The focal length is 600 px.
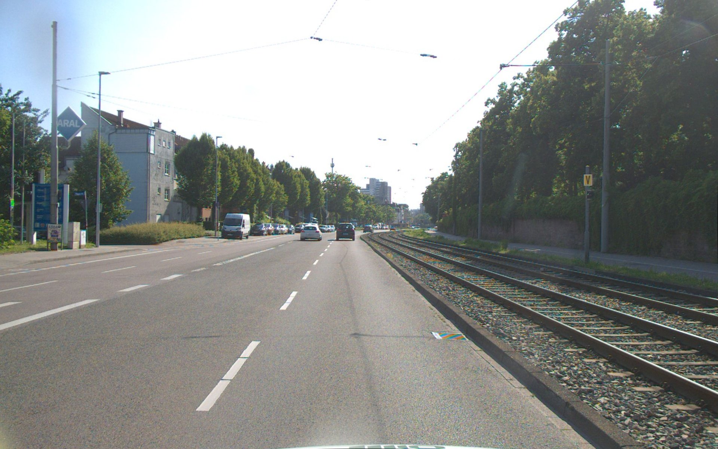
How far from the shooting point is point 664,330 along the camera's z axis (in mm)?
9131

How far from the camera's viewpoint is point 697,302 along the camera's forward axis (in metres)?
13.3

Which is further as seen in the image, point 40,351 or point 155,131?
point 155,131

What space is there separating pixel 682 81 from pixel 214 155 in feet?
157

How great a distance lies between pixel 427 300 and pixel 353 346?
5391mm

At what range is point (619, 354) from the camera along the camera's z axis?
289 inches

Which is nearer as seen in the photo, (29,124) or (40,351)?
(40,351)

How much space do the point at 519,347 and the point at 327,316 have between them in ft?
12.4

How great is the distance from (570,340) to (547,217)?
1332 inches

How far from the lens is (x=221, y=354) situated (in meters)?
7.03

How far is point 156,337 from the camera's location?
814cm

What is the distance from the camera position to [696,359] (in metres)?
7.54

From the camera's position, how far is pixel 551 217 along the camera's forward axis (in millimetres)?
40248

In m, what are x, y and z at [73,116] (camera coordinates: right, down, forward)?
(-17.97, -6.11, 37.20)

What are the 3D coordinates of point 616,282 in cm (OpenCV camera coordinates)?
(727, 169, 1742)

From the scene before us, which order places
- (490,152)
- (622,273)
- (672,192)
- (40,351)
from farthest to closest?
1. (490,152)
2. (672,192)
3. (622,273)
4. (40,351)

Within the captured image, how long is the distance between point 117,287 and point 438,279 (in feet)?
28.6

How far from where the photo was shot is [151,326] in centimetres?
901

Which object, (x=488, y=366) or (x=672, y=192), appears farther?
(x=672, y=192)

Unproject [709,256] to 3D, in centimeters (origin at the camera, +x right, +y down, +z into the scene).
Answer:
(1331, 133, 2335)

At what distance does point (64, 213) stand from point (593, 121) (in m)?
33.9

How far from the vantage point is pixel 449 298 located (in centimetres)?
1226

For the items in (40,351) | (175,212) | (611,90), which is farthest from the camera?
(175,212)
